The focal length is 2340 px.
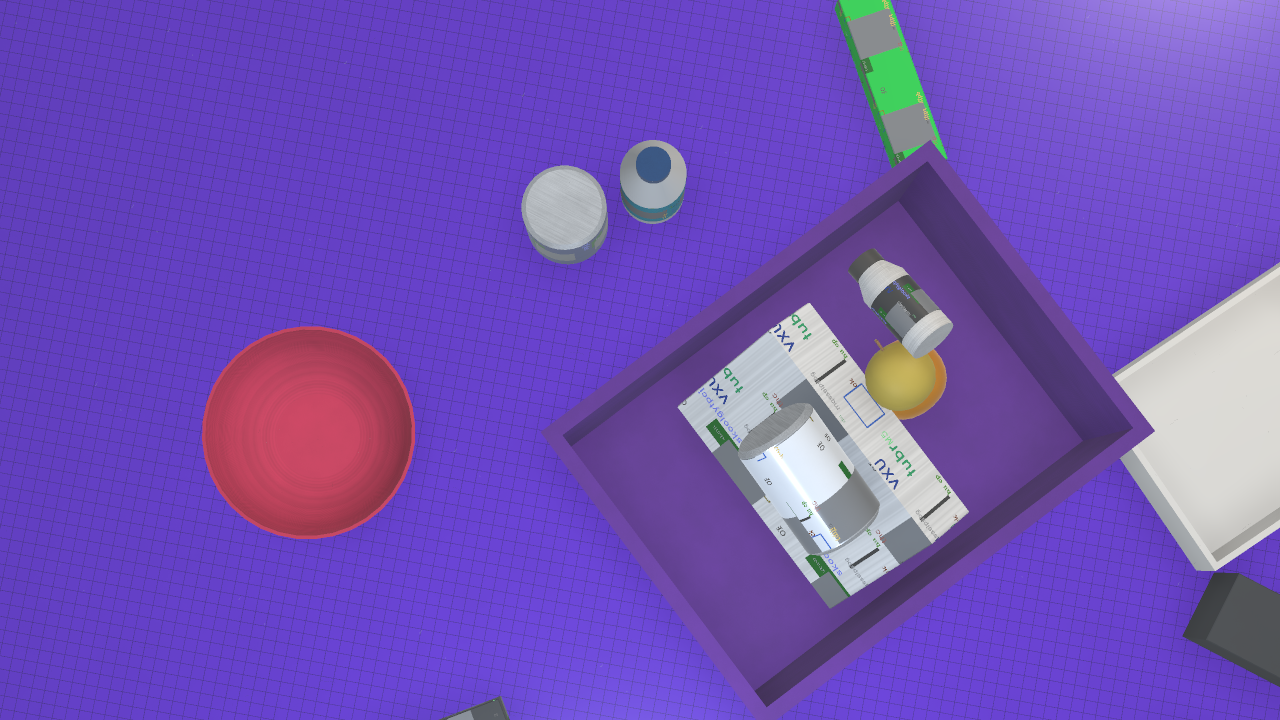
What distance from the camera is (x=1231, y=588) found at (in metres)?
2.023

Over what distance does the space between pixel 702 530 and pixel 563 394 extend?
17.6cm

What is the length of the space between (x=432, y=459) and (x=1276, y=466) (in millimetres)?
764

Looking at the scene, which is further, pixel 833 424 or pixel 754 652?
pixel 754 652

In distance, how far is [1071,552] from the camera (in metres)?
2.115

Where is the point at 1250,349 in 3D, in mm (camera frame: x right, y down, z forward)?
(555, -10, 2127)

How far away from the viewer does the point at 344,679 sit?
6.906ft

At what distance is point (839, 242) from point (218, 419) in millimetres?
576

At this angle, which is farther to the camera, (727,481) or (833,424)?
(727,481)

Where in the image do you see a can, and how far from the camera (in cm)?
[565,214], 202.9 cm

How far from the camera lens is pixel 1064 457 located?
209.4 cm

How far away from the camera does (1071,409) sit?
2072 millimetres

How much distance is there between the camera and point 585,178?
203.2 centimetres

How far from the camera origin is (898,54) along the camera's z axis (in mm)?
2110

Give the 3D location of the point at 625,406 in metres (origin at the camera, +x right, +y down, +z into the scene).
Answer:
(-0.013, 0.042, 2.122)

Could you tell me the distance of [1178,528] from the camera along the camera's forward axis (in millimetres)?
2075

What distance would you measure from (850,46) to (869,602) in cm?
50.6

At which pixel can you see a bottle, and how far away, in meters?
(652, 181), 1.984 meters
